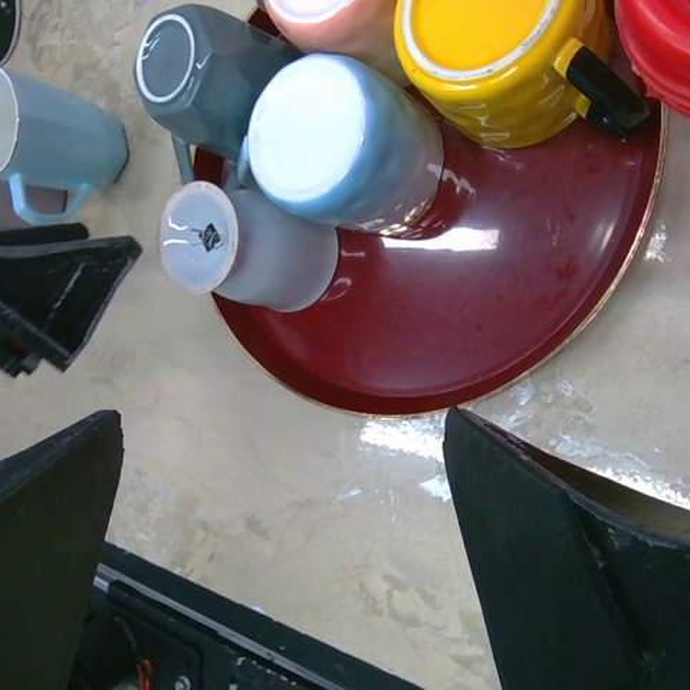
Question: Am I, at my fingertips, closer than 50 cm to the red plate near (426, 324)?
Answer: yes

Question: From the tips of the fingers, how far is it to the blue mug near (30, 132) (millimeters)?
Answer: 371 mm

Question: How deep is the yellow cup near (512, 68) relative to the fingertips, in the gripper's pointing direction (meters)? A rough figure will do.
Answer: 0.16 m

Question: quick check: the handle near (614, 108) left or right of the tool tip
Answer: right

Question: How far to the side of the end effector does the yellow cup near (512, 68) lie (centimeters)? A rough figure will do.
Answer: right by 10 cm

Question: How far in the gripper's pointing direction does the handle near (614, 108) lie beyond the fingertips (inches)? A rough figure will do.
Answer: 6 in

